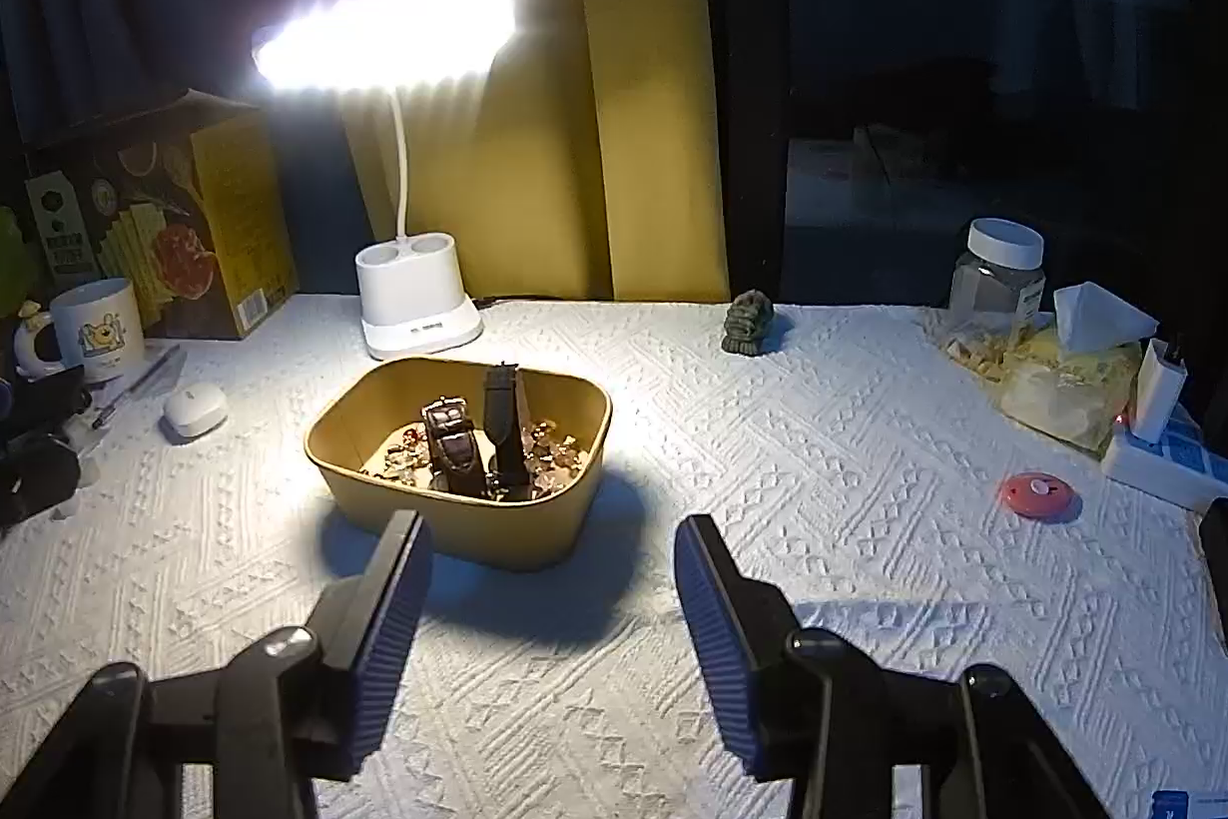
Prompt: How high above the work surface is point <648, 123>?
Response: 16.6 centimeters

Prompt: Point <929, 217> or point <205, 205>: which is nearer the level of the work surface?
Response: point <929, 217>

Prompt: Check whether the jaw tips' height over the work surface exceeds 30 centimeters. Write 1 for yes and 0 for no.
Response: 0

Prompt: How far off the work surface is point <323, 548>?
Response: 0.0 centimeters

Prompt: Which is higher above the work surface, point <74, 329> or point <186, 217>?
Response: point <186, 217>

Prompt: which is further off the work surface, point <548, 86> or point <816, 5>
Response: point <816, 5>

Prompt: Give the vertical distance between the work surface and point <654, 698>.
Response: 0.0 centimeters

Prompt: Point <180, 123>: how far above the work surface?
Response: 22.9 centimeters

